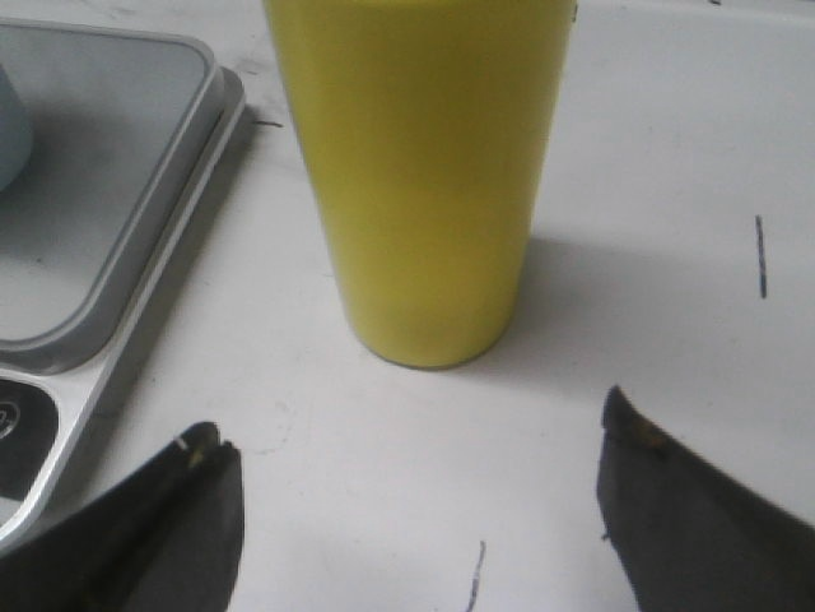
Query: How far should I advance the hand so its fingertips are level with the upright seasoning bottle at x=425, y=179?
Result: Roughly 3.8 cm ahead of the tips.
